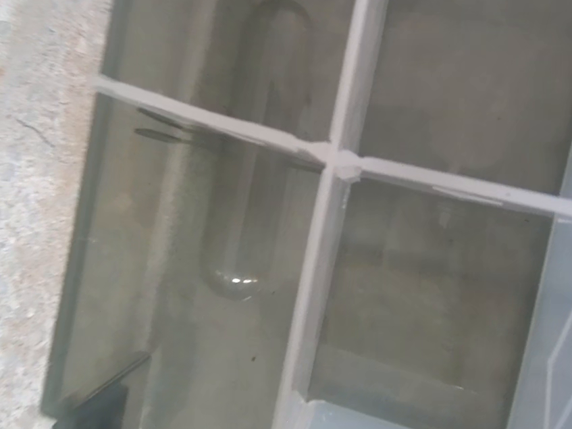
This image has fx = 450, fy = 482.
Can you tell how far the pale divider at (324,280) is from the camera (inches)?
The camera is 6.1 inches from the pale divider at (324,280).
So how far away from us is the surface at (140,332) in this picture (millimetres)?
About 163 millimetres.
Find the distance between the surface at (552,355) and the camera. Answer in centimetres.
14.3 centimetres, roughly.
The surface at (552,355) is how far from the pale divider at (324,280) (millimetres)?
That's roughly 75 millimetres.
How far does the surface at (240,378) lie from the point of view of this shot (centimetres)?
Depth: 16.6 centimetres.
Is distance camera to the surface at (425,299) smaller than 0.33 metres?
yes
